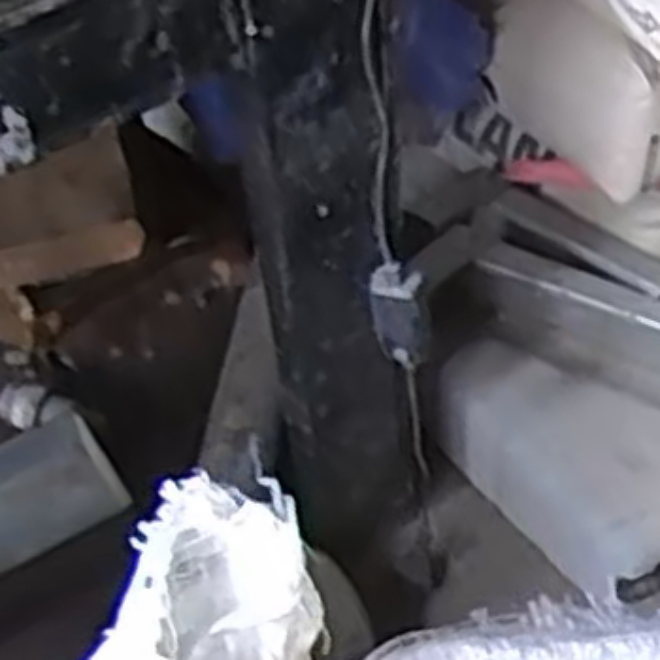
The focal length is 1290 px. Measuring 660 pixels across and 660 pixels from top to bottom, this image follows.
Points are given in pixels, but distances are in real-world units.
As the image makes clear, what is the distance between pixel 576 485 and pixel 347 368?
0.195m

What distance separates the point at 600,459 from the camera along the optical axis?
0.930 metres

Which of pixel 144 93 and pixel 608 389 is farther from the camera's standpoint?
pixel 608 389

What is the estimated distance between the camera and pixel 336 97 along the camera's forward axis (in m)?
0.702

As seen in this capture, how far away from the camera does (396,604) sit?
98.0cm

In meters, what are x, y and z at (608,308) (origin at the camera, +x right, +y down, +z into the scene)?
(0.207, -0.017, 0.951)

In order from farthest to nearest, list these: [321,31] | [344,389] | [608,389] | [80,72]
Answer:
1. [608,389]
2. [344,389]
3. [321,31]
4. [80,72]

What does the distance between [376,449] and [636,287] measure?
229 mm

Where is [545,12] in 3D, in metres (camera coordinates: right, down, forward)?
(0.147, -0.215, 0.887)

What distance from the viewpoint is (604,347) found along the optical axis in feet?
3.218

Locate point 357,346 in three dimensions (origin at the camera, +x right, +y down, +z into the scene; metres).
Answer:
(0.018, 0.011, 0.845)

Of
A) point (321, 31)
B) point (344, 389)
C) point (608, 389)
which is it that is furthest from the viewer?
point (608, 389)

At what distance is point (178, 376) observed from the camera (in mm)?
1021

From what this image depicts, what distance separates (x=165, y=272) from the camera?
1.016m

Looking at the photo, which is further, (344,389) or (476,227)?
(476,227)

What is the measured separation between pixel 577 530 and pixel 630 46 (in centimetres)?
33.0

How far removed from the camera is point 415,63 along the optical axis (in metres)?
1.013

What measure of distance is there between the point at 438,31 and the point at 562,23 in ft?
0.454

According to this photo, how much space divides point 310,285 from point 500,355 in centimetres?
27.2

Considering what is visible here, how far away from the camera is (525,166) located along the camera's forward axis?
1.034 meters

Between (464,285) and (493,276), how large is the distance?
23 mm

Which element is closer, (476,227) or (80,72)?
(80,72)

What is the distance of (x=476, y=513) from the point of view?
3.407ft
